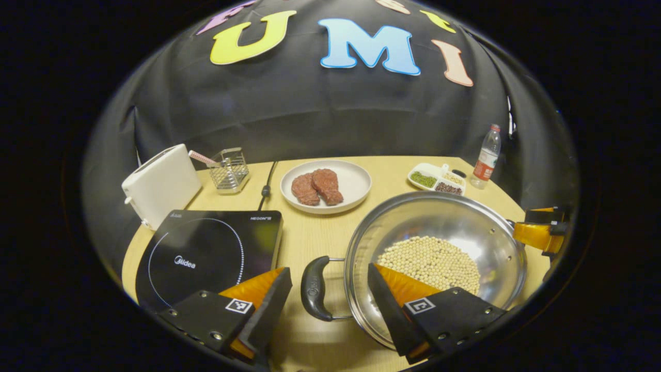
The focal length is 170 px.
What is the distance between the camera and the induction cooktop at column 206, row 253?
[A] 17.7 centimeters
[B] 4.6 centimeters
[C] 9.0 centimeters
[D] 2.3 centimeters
[A]
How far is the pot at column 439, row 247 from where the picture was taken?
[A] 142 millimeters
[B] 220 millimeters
[B]
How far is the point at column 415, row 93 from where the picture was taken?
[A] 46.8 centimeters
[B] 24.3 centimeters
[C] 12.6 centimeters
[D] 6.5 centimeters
[A]
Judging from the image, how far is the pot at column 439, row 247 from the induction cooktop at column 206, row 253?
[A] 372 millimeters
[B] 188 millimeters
[A]
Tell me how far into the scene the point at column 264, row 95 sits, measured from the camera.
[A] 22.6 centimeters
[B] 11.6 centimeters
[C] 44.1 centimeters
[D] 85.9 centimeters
[C]
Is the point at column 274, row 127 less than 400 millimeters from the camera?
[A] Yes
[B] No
[B]
